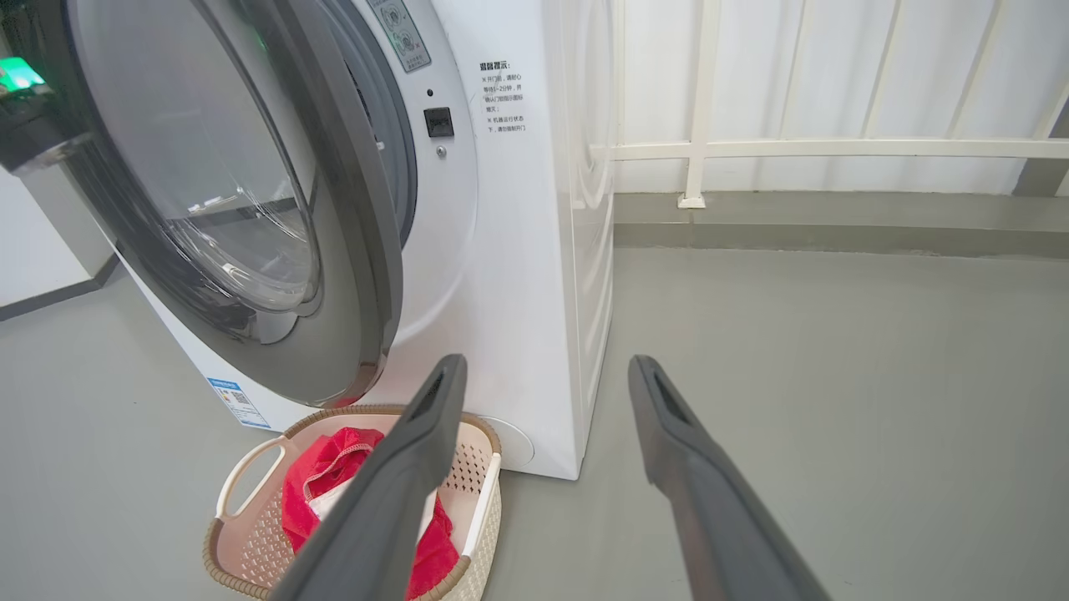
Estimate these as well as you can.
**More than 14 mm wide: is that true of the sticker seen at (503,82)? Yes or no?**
yes

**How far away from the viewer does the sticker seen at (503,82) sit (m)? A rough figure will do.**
0.28

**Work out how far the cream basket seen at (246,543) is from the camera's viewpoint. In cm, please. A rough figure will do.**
43

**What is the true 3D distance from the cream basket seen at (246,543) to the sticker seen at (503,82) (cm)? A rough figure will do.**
52

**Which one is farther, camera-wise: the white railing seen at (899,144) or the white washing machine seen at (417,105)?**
white railing

